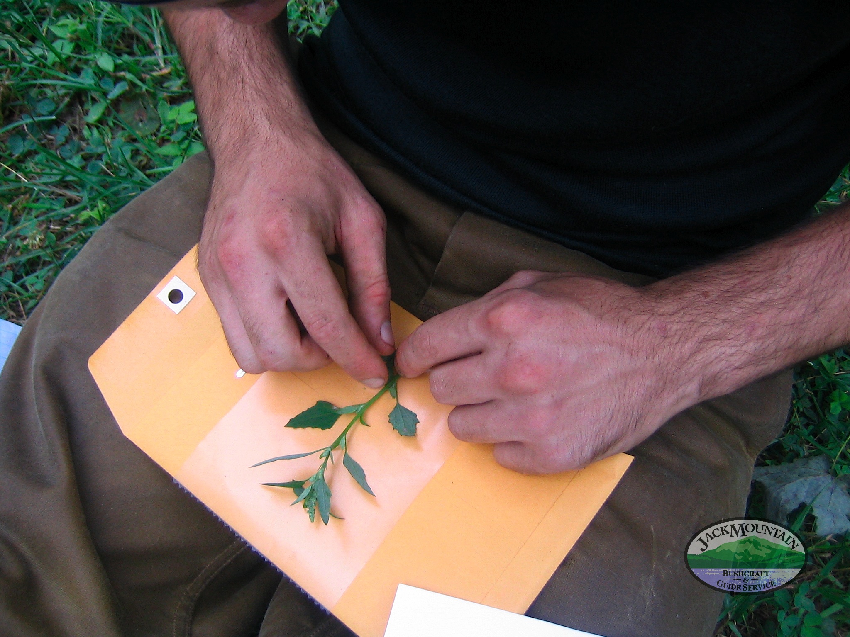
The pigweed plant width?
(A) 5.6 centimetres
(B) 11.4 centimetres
(A)
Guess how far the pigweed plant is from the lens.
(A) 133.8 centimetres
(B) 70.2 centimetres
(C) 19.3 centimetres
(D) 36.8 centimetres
(D)
